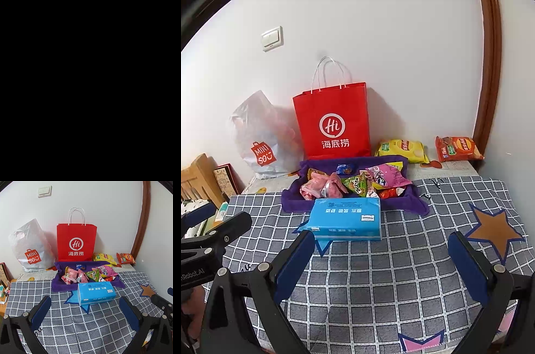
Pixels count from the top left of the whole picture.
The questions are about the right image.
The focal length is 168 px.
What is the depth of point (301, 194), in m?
0.444
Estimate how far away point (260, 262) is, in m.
0.289
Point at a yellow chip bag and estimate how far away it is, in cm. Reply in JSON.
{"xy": [401, 149], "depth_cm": 58.3}
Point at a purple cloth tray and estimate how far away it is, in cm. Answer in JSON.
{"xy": [291, 201], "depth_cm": 40.0}
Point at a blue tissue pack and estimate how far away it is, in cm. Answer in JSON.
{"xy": [348, 219], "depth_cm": 33.2}
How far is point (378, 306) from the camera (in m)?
0.243
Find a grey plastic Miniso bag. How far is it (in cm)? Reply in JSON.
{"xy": [263, 139], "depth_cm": 43.6}
